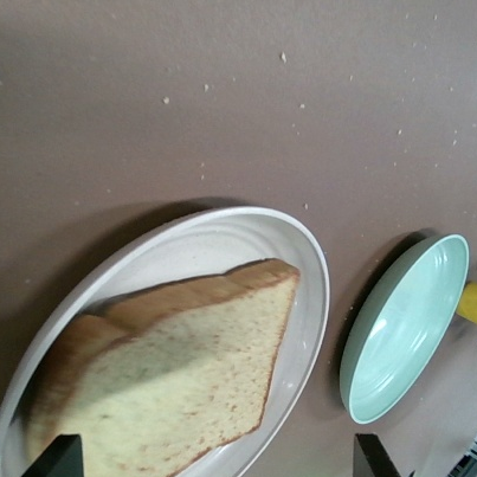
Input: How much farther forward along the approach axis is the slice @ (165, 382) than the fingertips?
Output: 2 inches
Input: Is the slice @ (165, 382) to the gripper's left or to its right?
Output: left
